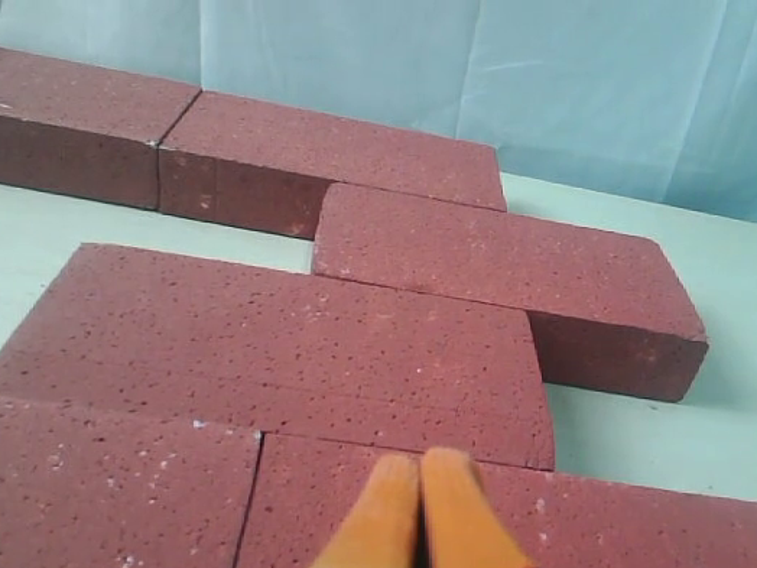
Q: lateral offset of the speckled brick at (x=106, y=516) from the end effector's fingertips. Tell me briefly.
Should be 10.6 cm left.
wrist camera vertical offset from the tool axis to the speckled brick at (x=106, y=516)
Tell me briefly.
7.7 cm down in the tool frame.
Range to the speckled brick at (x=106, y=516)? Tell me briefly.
It's roughly 24.2 cm from the lens.
